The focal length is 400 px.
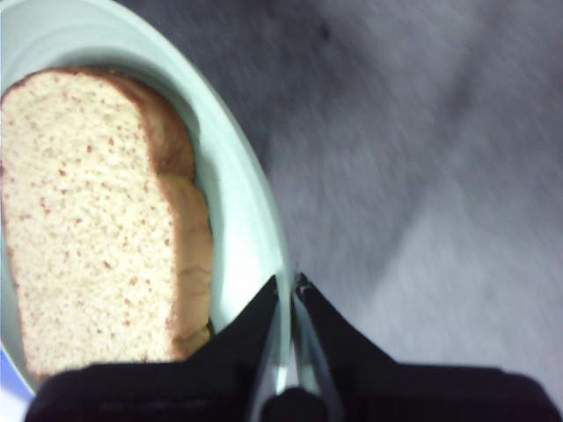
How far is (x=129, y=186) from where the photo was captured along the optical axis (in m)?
0.149

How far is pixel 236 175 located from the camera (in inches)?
5.70

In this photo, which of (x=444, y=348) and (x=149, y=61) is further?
(x=444, y=348)

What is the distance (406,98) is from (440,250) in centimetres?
6.5

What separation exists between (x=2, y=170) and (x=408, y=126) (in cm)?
17.6

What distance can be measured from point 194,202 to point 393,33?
0.100 meters

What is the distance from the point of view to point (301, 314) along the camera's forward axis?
0.103m

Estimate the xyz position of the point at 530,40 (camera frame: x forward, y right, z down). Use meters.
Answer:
(0.139, 0.085, -0.059)

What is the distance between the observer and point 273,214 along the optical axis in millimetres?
116

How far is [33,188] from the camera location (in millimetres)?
170

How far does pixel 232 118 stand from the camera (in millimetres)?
117

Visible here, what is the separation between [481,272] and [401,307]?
1.47 inches

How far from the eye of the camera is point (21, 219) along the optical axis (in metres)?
0.177

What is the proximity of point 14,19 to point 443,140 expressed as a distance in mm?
176

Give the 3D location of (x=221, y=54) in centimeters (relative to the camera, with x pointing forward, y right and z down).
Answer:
(17.6, -3.0, -6.9)

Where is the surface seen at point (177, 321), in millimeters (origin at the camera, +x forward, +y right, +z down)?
(153, -43, 43)

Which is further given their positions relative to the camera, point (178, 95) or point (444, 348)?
point (444, 348)

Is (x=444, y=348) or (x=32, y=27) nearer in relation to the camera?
(x=32, y=27)

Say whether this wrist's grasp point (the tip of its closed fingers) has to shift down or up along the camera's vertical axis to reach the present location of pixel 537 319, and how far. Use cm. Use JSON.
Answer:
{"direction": "down", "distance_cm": 1.9}

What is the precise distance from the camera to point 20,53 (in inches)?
6.49

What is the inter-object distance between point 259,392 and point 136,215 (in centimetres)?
9.3

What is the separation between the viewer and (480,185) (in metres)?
0.156

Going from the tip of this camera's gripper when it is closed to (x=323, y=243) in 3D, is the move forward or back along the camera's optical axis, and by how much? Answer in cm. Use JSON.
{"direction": "forward", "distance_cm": 5.1}

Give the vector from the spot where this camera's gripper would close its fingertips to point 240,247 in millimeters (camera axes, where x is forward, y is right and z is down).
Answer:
(18, -18, -11)

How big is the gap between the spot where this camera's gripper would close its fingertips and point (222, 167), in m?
0.050
